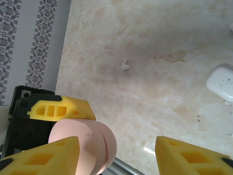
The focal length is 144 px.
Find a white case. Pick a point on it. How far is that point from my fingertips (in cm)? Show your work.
Where the fingertips would meet: at (117, 143), depth ≈ 9.3 cm
White case: at (221, 82), depth ≈ 23.7 cm
Forward = object depth - fingertip depth = 23.7 - 9.3 = 14.4 cm
Right of the fingertips ≈ 17.6 cm
Down from the fingertips ≈ -4.7 cm
Total distance = √(forward² + right² + down²) = √(14.4² + 17.6² + (-4.7)²) = 23.2 cm
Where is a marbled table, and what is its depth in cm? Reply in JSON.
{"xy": [153, 32], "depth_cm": 35.5}
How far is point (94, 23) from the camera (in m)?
0.513
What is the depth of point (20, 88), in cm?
16.6
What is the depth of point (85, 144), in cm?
9.9
